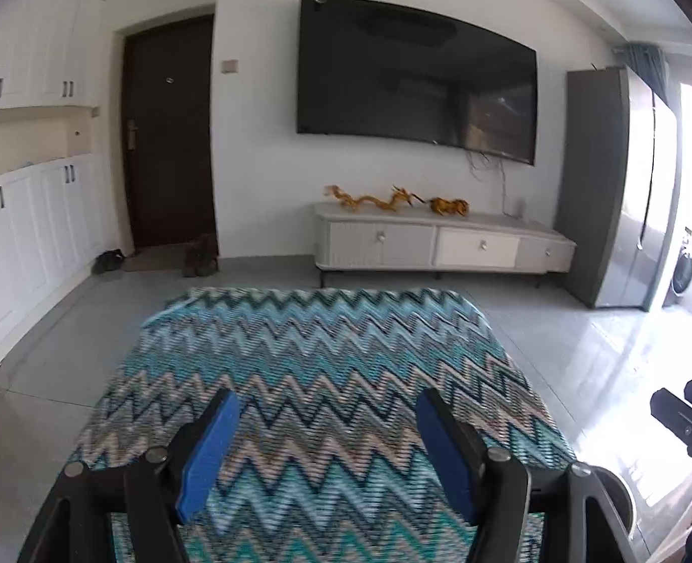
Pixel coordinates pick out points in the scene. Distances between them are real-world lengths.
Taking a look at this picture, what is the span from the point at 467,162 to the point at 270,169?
3.961 ft

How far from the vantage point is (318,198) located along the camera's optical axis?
1738 millimetres

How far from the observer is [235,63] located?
1.353 m

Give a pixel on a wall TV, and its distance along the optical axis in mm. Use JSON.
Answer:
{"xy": [412, 91], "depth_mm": 1501}

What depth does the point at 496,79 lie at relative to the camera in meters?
1.488

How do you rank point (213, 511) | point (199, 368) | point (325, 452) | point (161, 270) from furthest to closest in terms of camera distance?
point (161, 270) → point (199, 368) → point (325, 452) → point (213, 511)

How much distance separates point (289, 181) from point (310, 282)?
0.591 m

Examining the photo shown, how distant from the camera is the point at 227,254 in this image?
1.832 m

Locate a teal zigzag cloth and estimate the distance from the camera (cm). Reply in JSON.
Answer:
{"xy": [332, 374], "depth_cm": 39.4}

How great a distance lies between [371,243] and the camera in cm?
159.5

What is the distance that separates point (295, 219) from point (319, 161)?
1.206ft

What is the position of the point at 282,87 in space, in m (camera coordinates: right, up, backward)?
(-0.331, 1.090, -1.453)

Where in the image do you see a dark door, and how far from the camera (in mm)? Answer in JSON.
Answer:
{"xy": [168, 132], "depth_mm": 1944}

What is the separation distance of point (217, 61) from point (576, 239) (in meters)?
2.616

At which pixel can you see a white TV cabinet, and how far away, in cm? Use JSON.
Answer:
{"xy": [438, 243], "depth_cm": 164.9}

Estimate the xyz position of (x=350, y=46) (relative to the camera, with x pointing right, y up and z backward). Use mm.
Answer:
(49, 1299, -1342)

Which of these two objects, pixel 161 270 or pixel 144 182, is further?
pixel 144 182

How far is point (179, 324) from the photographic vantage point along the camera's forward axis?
18.34 inches

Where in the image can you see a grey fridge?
(619, 193)

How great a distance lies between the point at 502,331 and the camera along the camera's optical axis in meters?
1.375

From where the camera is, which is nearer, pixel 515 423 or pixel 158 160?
pixel 515 423

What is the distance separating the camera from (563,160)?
181.6cm
